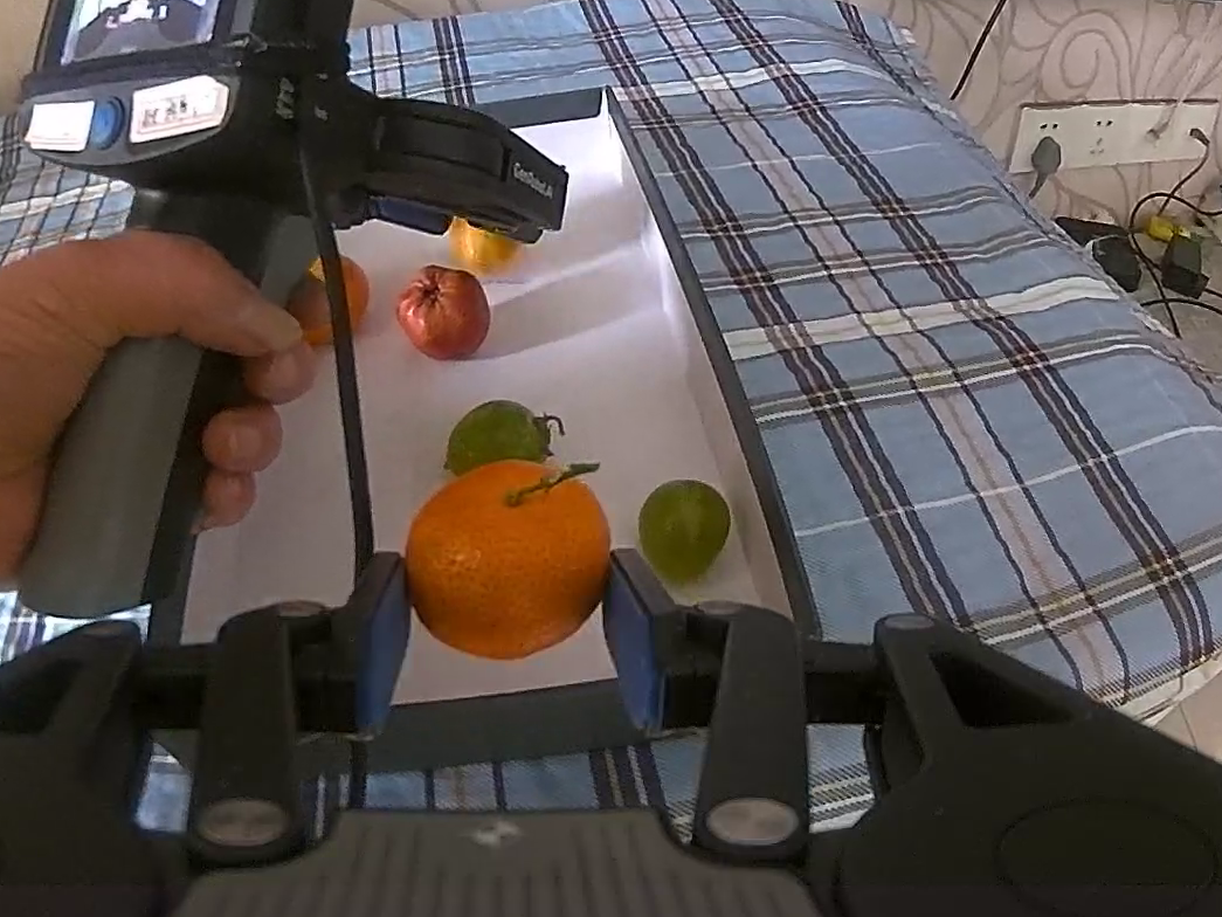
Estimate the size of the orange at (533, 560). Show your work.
Real size ≈ 3.2 cm
Opposite edges: (405, 560), (611, 560)
Apparent size = 611 - 405 = 206 px
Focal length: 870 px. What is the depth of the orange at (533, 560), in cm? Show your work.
Distance = focal length × real size / apparent size = 870 × 3.2 / 206 = 13.5 cm
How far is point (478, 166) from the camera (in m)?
0.216
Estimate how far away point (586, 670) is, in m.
0.234
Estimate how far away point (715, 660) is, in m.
0.093
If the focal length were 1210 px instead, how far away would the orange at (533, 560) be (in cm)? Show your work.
Distance = focal length × real size / apparent size = 1210 × 3.2 / 206 = 18.8 cm
